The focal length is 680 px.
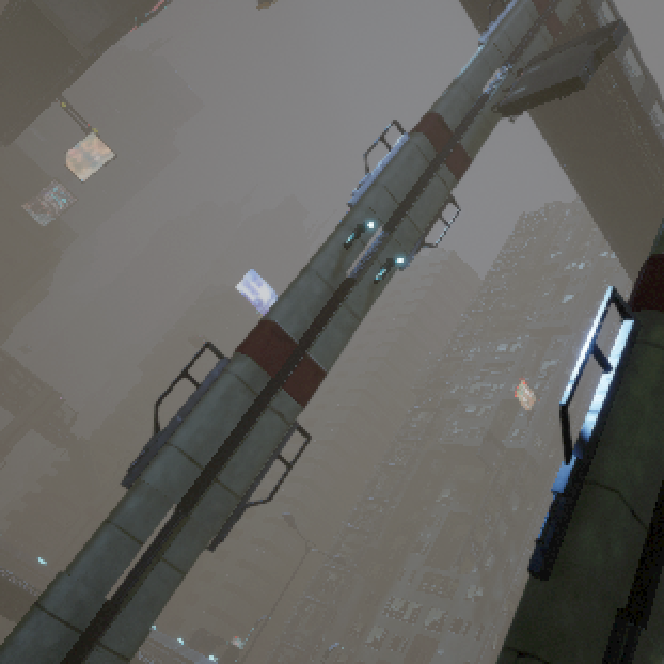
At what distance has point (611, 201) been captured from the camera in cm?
3562

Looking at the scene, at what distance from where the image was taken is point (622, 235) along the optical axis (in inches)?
1458

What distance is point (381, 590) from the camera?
70131 mm

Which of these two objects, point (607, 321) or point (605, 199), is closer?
point (605, 199)

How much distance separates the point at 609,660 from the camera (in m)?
6.78

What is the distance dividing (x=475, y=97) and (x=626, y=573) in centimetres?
1842

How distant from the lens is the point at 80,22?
46.0 m

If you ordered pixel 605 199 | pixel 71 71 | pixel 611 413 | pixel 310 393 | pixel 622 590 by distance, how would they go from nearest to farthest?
1. pixel 622 590
2. pixel 611 413
3. pixel 310 393
4. pixel 605 199
5. pixel 71 71

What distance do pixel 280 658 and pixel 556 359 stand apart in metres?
40.6

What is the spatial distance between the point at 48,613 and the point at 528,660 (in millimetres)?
10402

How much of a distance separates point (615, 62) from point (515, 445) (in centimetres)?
4368

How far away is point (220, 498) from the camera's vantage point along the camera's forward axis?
15.9 m

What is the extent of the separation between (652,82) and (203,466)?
30.4m

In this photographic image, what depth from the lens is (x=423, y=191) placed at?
2026 centimetres

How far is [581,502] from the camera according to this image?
22.9 ft

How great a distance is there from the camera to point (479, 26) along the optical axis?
32.5 meters

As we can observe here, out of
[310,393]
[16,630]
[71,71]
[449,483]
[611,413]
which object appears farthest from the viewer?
[449,483]

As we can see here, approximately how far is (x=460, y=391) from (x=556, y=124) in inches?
1910

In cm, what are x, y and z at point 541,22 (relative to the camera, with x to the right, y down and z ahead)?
(808, -1190, 2440)

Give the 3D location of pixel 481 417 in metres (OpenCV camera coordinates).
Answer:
(16.67, 9.04, 73.01)

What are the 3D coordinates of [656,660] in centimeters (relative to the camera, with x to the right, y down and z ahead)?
(358, 357, 723)

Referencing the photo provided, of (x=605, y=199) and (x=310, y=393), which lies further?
(x=605, y=199)
